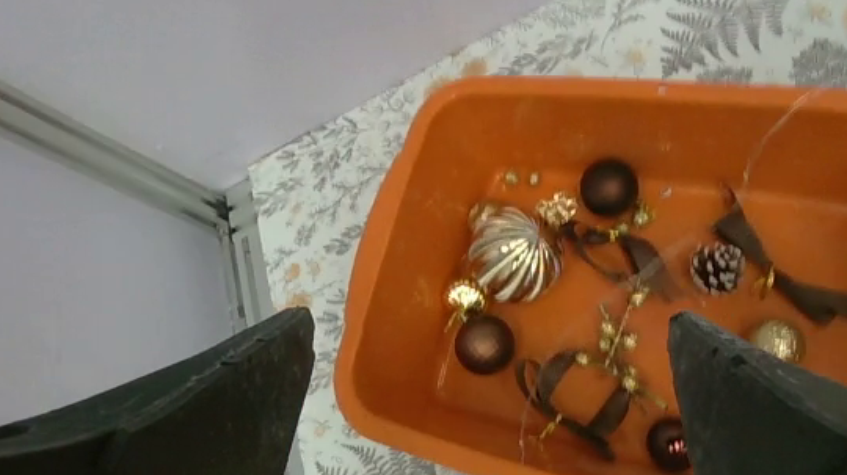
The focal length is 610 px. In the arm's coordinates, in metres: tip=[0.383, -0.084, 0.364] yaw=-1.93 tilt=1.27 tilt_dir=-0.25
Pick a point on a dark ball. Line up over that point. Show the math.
Dark ball: at (609, 184)
Going straight down, the gripper lands at: (643, 436)
Gap right in the image ≈ -0.007 m
Gap up in the image ≈ 0.186 m
Image right, in the arm's axes = (cos(yaw), sin(yaw)) = (cos(-1.93), sin(-1.93)) = (-0.352, -0.936)
Image up, in the arm's axes = (-sin(yaw), cos(yaw)) = (0.936, -0.352)
Move = gap right · image right + gap up · image up = -0.007 · (-0.352, -0.936) + 0.186 · (0.936, -0.352) = (0.177, -0.059) m
Target = tip + move = (0.383, -0.084) + (0.177, -0.059) = (0.560, -0.143) m
Distance to move = √(0.177² + (-0.059)²) = 0.187 m
Lined up to begin with (within 0.02 m)? 0.187 ≥ 0.02, so no
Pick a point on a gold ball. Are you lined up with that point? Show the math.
Gold ball: at (772, 336)
Going straight down, the gripper lands at: (643, 436)
Gap right in the image ≈ 0.094 m
Gap up in the image ≈ 0.061 m
Image right, in the arm's axes = (cos(yaw), sin(yaw)) = (cos(-1.93), sin(-1.93)) = (-0.352, -0.936)
Image up, in the arm's axes = (-sin(yaw), cos(yaw)) = (0.936, -0.352)
Move = gap right · image right + gap up · image up = 0.094 · (-0.352, -0.936) + 0.061 · (0.936, -0.352) = (0.024, -0.109) m
Target = tip + move = (0.383, -0.084) + (0.024, -0.109) = (0.407, -0.193) m
Distance to move = √(0.024² + (-0.109)²) = 0.112 m
Lined up (within 0.02 m)? 0.112 ≥ 0.02, so no
